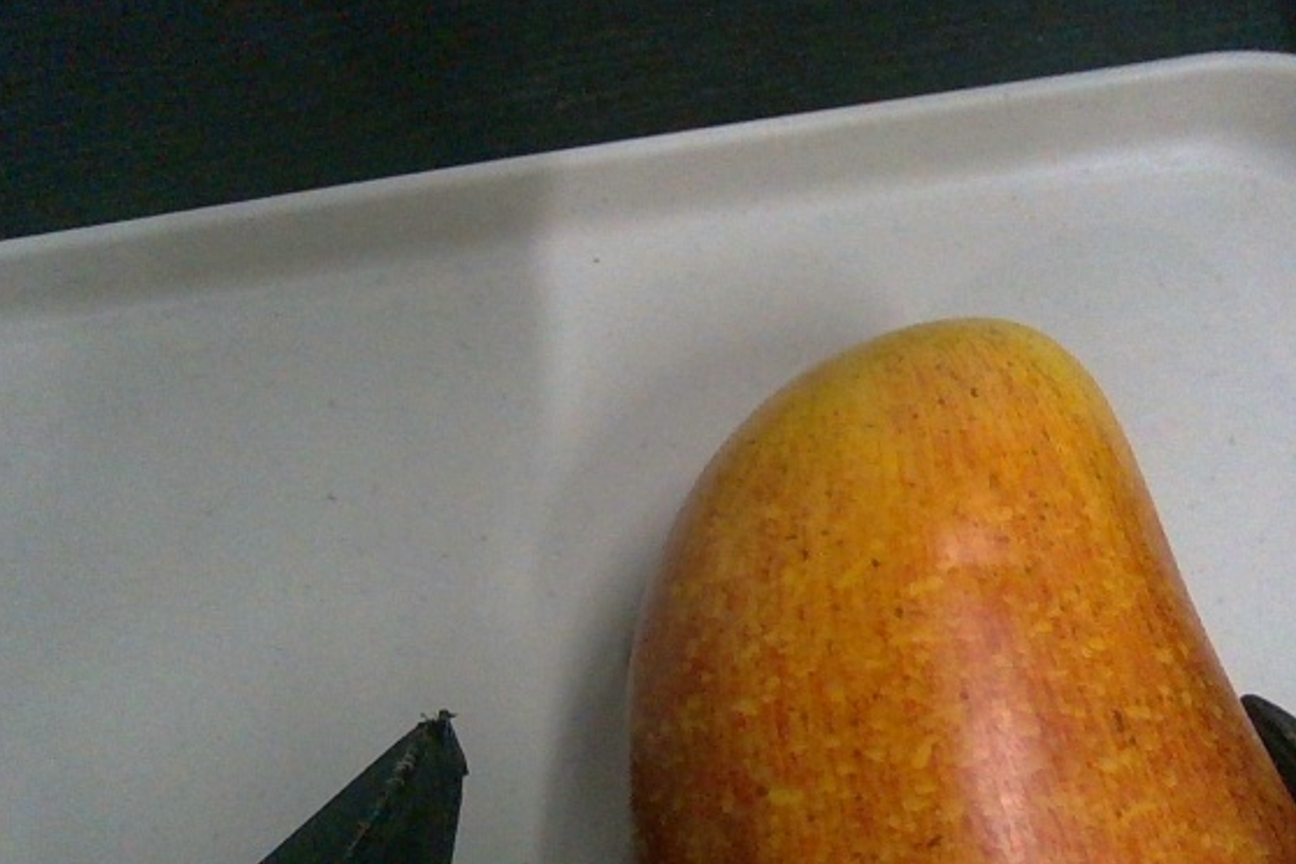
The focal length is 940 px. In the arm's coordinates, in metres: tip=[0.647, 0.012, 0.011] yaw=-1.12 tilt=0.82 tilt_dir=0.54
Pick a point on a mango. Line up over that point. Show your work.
Mango: at (965, 739)
Where the gripper would land: (837, 757)
Gap right in the picture ≈ 0.009 m
Gap up in the picture ≈ -0.001 m
Picture right, in the arm's axes = (cos(yaw), sin(yaw)) = (cos(-1.12), sin(-1.12)) = (0.436, -0.900)
Picture up, in the arm's axes = (-sin(yaw), cos(yaw)) = (0.900, 0.436)
Move = gap right · picture right + gap up · picture up = 0.009 · (0.436, -0.900) + (-0.001) · (0.900, 0.436) = (0.003, -0.009) m
New position = tip + move = (0.647, 0.012) + (0.003, -0.009) = (0.650, 0.003) m
Distance to move = √(0.003² + (-0.009)²) = 0.009 m
Lined up already (within 0.02 m)? 0.009 < 0.02, so yes
